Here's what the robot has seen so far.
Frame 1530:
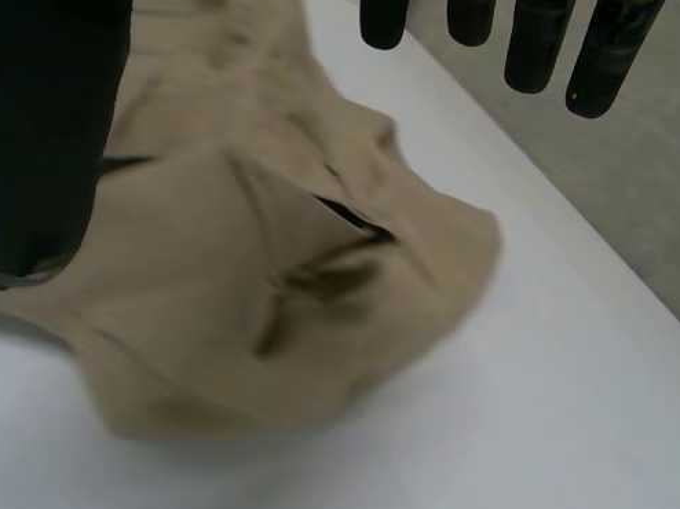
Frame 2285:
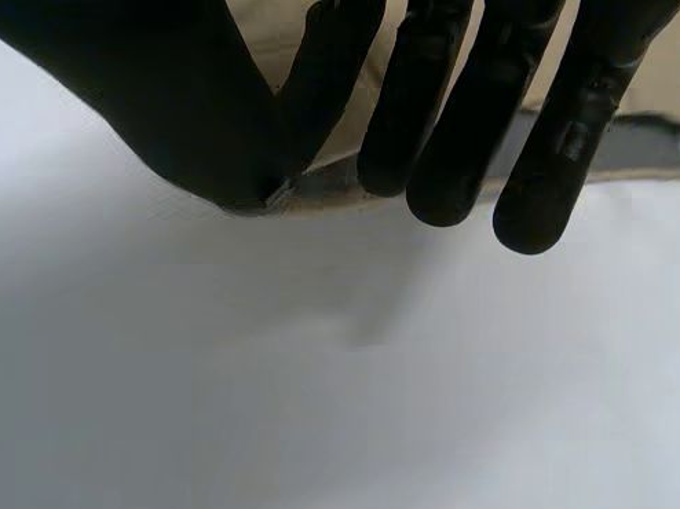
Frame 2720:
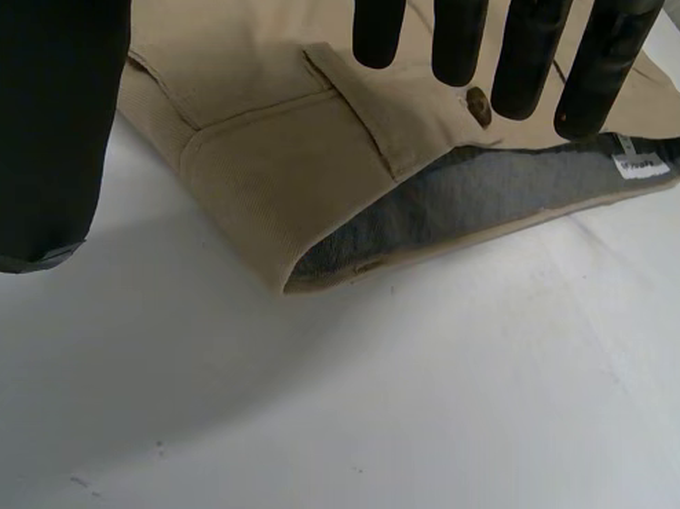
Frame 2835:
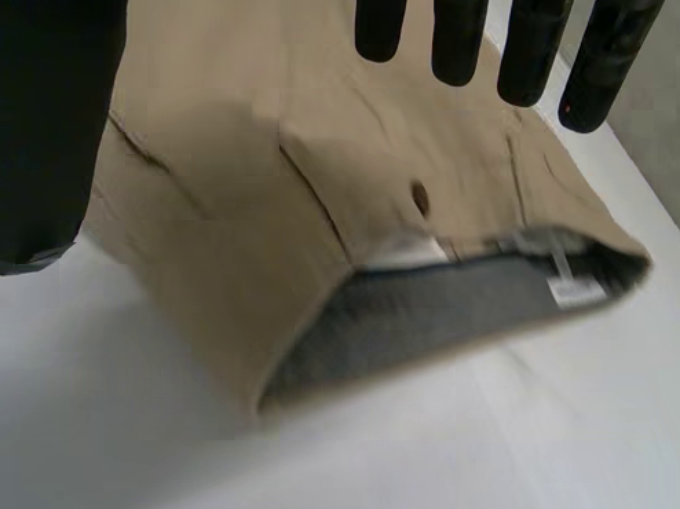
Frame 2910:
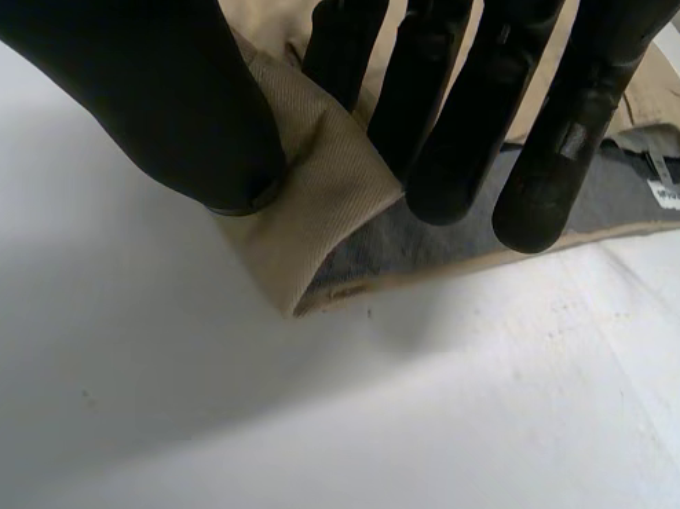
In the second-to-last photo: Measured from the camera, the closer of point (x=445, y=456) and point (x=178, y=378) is point (x=178, y=378).
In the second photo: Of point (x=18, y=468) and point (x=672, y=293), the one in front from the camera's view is point (x=18, y=468).
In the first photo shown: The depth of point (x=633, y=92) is 675 mm.
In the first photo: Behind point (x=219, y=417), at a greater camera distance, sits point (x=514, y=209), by 358 mm.
